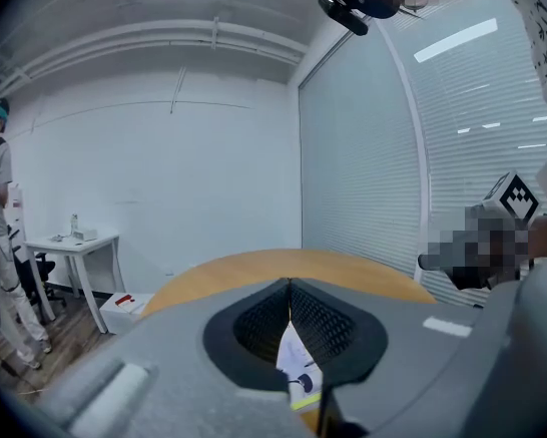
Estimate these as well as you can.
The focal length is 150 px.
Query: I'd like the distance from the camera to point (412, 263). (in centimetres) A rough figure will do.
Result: Point (412, 263) is at a depth of 54 cm.
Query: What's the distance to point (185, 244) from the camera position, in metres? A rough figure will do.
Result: Point (185, 244) has a depth from the camera of 1.47 m.
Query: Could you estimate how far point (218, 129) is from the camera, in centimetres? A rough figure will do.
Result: Point (218, 129) is at a depth of 147 cm.
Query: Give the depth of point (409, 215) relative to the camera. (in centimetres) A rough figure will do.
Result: Measured from the camera, point (409, 215) is 56 cm away.
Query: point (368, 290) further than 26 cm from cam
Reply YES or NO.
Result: YES
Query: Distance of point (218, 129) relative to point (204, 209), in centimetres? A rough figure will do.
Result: Taking depth into account, point (204, 209) and point (218, 129) are 89 cm apart.
